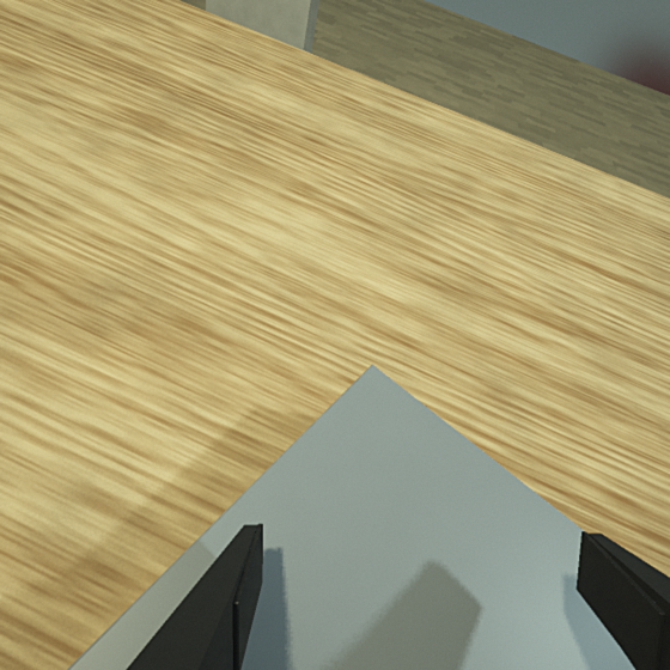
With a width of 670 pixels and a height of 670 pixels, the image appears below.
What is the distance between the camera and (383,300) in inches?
11.23

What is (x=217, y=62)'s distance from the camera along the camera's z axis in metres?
0.430

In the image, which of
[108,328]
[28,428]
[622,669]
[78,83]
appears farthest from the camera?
[78,83]

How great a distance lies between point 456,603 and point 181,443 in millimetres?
128

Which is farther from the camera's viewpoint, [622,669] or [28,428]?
[28,428]

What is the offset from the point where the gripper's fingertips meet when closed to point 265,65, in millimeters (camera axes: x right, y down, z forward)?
(-92, -326, 325)

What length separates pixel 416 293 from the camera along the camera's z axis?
0.296m

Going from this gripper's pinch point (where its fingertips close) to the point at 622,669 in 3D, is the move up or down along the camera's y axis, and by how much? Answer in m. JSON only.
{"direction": "down", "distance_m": 0.040}

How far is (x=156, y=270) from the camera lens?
0.855 feet

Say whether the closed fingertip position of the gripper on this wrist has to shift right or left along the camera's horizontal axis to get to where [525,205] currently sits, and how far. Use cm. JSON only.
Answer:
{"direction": "right", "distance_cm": 14.1}

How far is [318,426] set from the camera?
0.539ft

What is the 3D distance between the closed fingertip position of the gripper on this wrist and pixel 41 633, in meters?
0.133

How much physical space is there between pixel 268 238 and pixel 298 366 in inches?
3.94

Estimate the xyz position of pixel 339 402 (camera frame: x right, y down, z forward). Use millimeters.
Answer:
(2, 26, 172)

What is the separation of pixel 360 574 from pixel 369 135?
37.0 centimetres

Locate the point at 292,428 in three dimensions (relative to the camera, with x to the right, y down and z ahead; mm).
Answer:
(-20, 45, 219)

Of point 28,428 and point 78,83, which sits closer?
point 28,428

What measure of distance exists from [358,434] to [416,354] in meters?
0.109

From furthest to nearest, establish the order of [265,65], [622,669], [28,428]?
[265,65] > [28,428] > [622,669]

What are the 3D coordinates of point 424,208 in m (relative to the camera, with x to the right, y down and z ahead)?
(0.070, -0.099, 0.357)

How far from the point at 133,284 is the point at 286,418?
11.5cm

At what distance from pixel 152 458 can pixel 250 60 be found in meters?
0.410

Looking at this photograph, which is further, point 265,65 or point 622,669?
point 265,65

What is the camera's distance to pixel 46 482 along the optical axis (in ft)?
0.598

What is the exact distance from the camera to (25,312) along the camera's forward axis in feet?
0.743

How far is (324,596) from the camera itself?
132 millimetres

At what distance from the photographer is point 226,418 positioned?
215 millimetres
